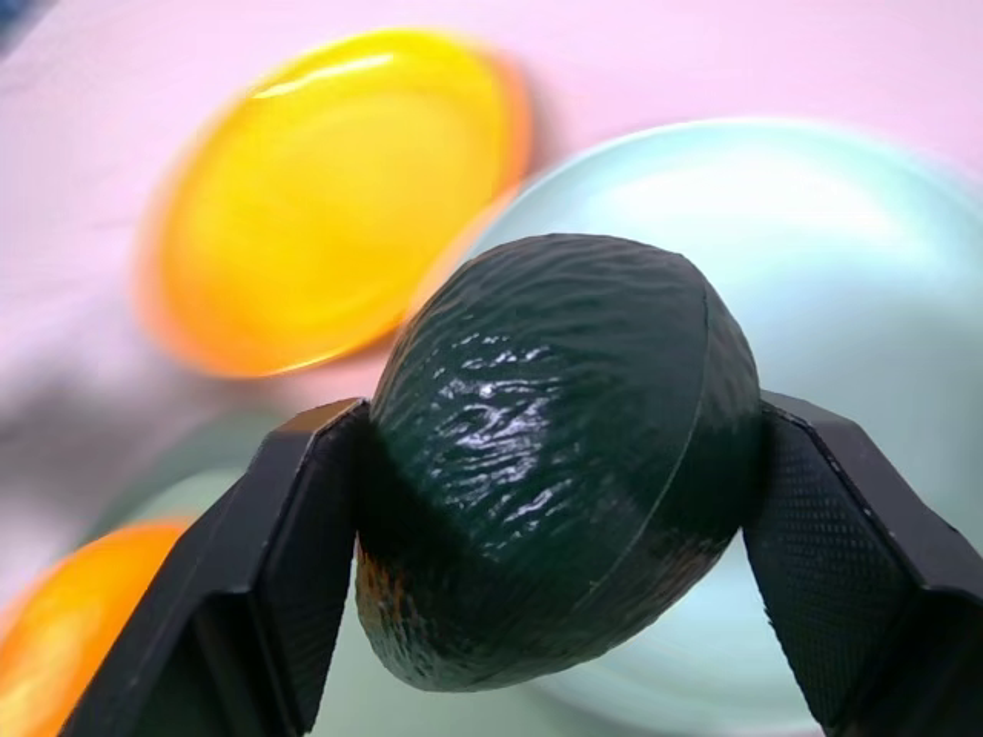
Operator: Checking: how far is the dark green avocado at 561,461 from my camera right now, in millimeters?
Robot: 71 millimetres
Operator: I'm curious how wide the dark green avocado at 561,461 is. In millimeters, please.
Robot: 55 millimetres
